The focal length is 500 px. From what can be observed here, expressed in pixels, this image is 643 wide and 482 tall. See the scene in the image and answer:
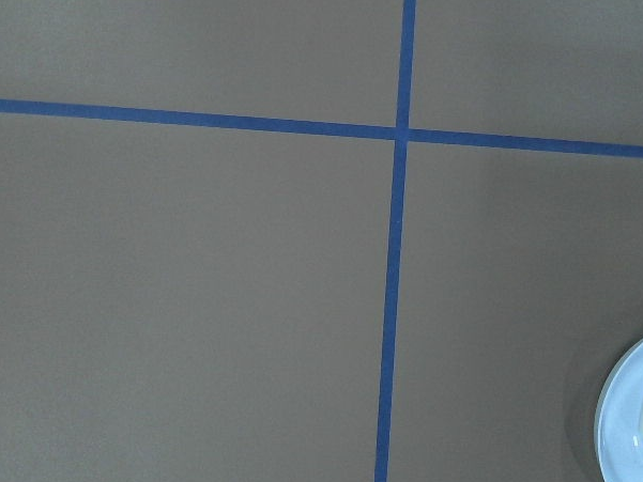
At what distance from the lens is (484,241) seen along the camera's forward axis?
391 mm

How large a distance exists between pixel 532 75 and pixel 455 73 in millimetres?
62

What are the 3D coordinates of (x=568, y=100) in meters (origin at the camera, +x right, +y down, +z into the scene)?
(0.196, -0.111, 0.393)

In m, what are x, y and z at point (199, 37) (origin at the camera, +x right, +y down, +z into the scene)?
(-0.094, -0.157, 0.384)

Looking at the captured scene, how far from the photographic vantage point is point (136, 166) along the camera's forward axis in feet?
1.256

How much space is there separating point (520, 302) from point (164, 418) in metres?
0.291

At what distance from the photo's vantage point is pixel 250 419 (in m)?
0.385

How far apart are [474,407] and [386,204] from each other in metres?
0.174

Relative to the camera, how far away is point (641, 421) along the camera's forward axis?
0.390 metres

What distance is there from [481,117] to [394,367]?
0.684ft

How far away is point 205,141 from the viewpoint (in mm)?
384

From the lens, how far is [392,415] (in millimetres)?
388

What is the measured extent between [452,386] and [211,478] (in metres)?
0.200

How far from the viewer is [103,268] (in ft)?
1.252

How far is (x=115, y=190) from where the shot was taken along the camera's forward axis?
382mm

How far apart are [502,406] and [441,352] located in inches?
2.56

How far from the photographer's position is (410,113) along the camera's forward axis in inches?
15.34

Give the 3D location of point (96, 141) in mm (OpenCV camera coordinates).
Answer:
(-172, -76, 382)
